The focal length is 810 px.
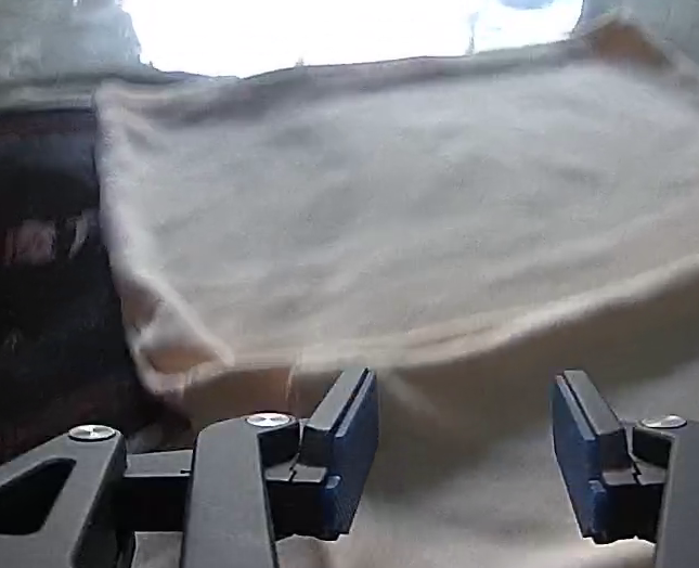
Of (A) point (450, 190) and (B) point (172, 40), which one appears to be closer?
(A) point (450, 190)

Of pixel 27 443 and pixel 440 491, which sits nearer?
pixel 440 491

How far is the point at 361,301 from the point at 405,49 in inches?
8.12

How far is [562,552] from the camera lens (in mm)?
170

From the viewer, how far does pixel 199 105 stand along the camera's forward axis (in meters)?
0.354

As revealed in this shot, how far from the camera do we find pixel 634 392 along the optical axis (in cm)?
20.5

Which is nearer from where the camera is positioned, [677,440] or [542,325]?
[677,440]

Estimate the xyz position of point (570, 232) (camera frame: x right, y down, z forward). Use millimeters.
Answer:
(77, -17, 274)

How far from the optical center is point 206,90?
36.1cm

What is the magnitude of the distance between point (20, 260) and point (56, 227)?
0.073 ft

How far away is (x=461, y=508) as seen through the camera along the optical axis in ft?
0.600

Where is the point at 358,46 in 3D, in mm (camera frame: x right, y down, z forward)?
(3, -126, 416)

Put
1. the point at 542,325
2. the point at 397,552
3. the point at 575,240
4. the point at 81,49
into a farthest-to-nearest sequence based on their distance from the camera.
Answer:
1. the point at 81,49
2. the point at 575,240
3. the point at 542,325
4. the point at 397,552

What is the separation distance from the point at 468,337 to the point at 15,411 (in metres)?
0.135

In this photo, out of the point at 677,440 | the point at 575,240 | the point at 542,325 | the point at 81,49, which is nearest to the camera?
the point at 677,440

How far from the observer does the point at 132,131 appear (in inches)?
13.15

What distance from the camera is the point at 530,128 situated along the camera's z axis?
0.332 meters

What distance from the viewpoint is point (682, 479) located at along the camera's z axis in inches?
3.59

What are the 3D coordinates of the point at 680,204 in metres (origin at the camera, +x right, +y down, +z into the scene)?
(0.125, -0.029, 0.287)

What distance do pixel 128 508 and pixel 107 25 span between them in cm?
40.3

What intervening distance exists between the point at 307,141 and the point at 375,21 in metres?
0.151

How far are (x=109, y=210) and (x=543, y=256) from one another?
6.09 inches

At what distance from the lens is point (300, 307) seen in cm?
25.1
